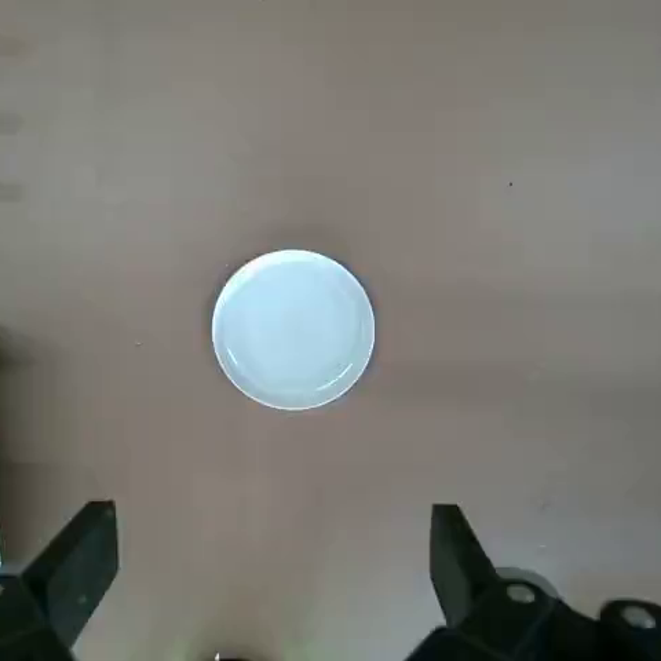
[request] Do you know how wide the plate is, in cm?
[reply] 18.5 cm
